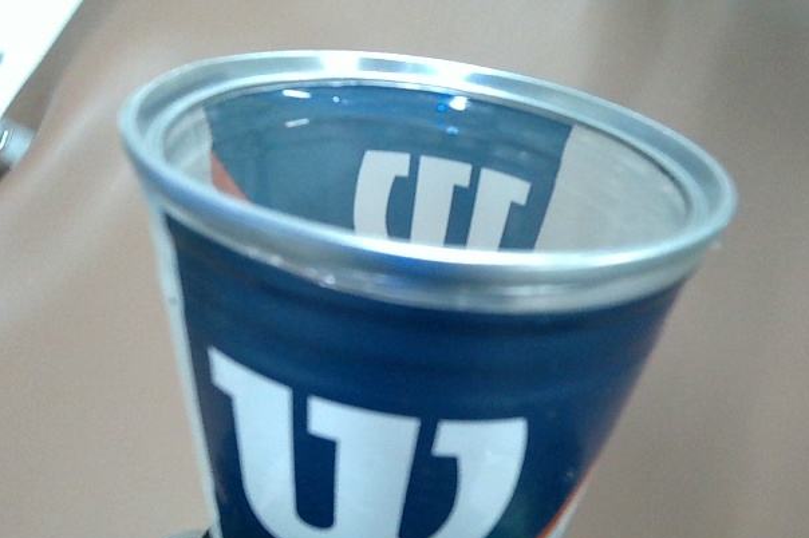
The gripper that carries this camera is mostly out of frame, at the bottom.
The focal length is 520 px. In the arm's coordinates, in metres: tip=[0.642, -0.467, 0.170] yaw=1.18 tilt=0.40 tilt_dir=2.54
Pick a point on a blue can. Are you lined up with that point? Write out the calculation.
Blue can: pixel (419, 388)
Where the gripper would land: (377, 523)
Gap right in the picture ≈ 0.003 m
Gap up in the picture ≈ 0.024 m
Picture right, in the arm's axes = (cos(yaw), sin(yaw)) = (cos(1.18), sin(1.18)) = (0.381, 0.925)
Picture up, in the arm's axes = (-sin(yaw), cos(yaw)) = (-0.925, 0.381)
Move = gap right × picture right + gap up × picture up = 0.003 × (0.381, 0.925) + 0.024 × (-0.925, 0.381) = (-0.021, 0.012) m
Target = tip + move = (0.642, -0.467) + (-0.021, 0.012) = (0.621, -0.455) m
Length of the move = √((-0.021)² + 0.012²) = 0.024 m
Lined up (within 0.02 m)? 0.024 ≥ 0.02, so no
